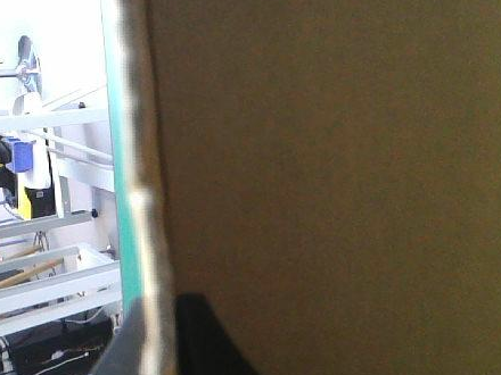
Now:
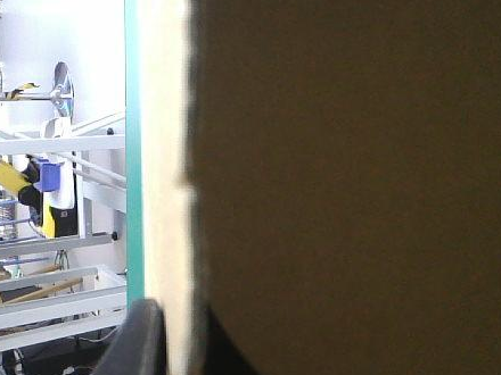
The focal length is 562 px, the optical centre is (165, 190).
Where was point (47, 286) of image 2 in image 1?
[28, 269]
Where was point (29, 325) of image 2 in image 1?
[12, 312]
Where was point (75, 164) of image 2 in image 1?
[48, 141]
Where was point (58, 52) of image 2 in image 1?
[20, 26]
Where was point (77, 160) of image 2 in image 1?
[50, 137]
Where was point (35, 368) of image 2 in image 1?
[23, 355]
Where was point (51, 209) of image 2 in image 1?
[26, 190]
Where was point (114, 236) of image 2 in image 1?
[94, 214]
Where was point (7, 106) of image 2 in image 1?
out of view
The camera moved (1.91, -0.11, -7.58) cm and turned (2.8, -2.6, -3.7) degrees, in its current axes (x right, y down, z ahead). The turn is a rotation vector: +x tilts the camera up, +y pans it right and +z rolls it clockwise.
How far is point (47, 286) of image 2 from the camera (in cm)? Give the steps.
Same point in image 1: (28, 269)
Lens distortion: small
Without the rotation = (28, 269) rotated by (-2.8, 2.6, 3.7) degrees = (48, 288)
Shift in y = 288 - 286 = 2 px, too small to triangulate
Estimated depth ≈ 313.2 cm
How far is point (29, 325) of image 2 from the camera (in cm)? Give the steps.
Same point in image 1: (12, 312)
Lens distortion: small
Without the rotation = (12, 312) rotated by (-2.8, 2.6, 3.7) degrees = (29, 330)
Shift in y = 330 - 325 = 5 px, too small to triangulate
Estimated depth ≈ 214.9 cm
